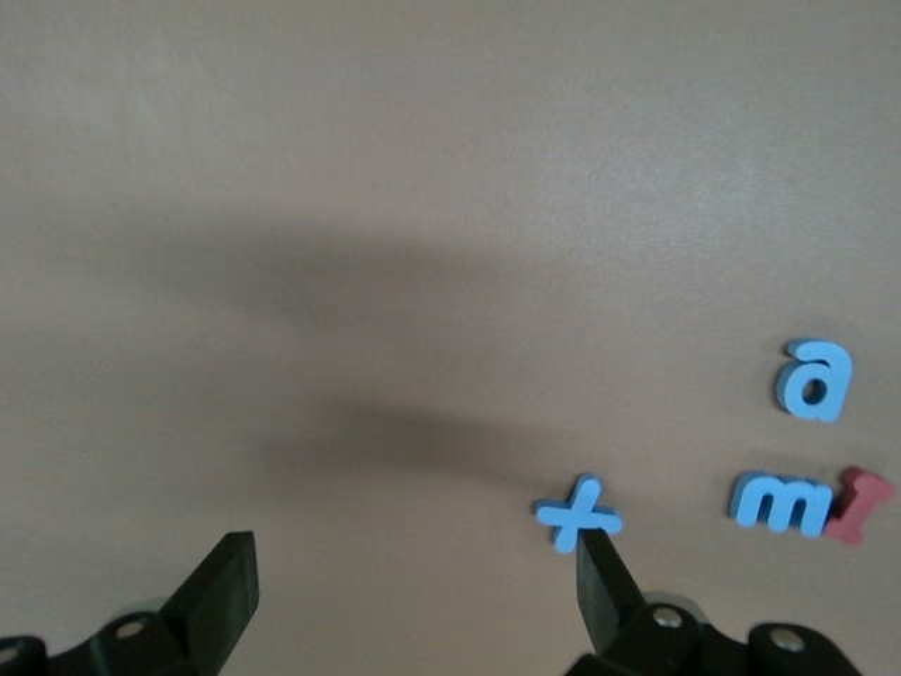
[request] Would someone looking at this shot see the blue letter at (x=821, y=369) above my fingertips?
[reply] Yes.
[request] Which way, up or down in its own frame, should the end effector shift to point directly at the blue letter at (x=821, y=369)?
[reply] Up.
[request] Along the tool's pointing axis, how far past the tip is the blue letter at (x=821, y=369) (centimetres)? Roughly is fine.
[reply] About 6 centimetres.
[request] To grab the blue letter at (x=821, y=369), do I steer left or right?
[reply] Right.
